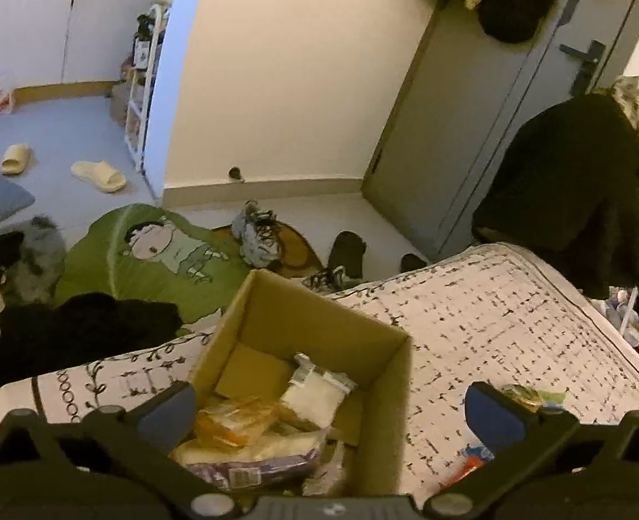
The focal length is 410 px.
[INFO] distance from the spot at pixel (303, 257) to the spot at pixel (335, 43) (cm): 75
[INFO] Euclidean the spot at pixel (17, 128)–the spot at pixel (506, 279) (cm): 199
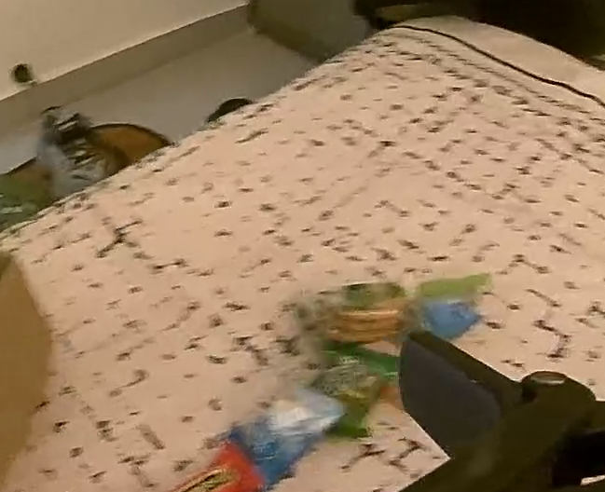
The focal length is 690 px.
[INFO] distance from the spot at pixel (198, 120) to the spot at pixel (560, 239) (cm): 108
[INFO] Euclidean the spot at pixel (556, 137)–the spot at pixel (391, 337) (cm): 27
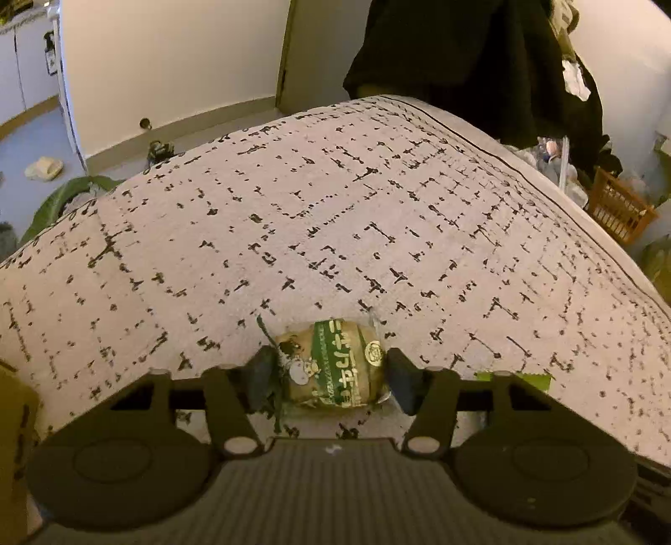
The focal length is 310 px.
[INFO] distance from the spot at pixel (272, 96) to the spot at pixel (431, 34) (cm): 114
[INFO] Euclidean the spot at pixel (224, 300)–the spot at pixel (417, 125) (cm): 31
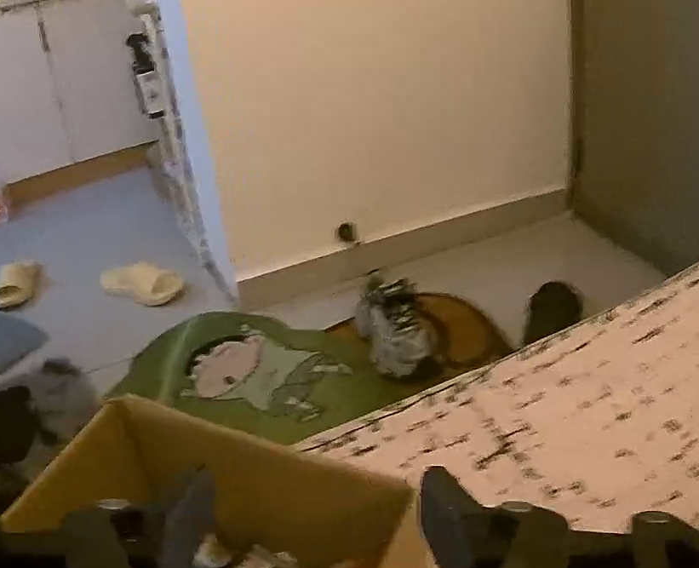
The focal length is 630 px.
[INFO] distance from the spot at pixel (361, 14) to the spot at pixel (31, 345) (cm): 101
[INFO] Euclidean the spot at pixel (497, 308)–the spot at pixel (380, 295) (cm): 29
